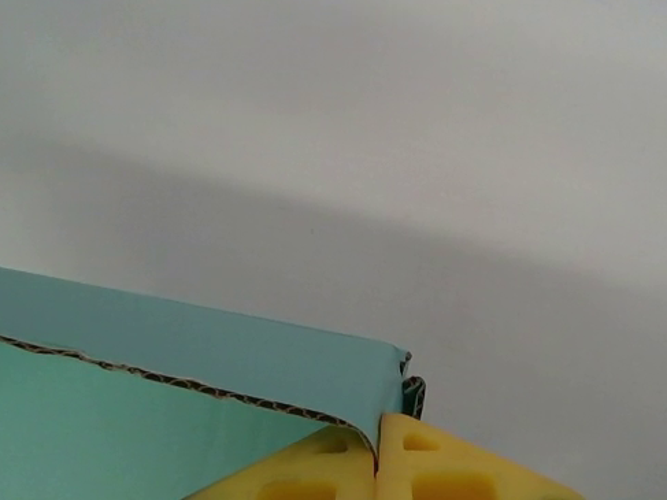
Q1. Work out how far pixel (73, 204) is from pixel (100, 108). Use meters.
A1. 0.057

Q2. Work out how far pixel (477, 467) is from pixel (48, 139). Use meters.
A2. 0.281

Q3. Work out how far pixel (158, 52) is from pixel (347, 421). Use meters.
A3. 0.272

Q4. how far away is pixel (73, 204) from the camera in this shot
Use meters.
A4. 0.263

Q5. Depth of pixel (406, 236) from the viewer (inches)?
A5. 9.2

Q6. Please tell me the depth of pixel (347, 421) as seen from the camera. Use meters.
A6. 0.081

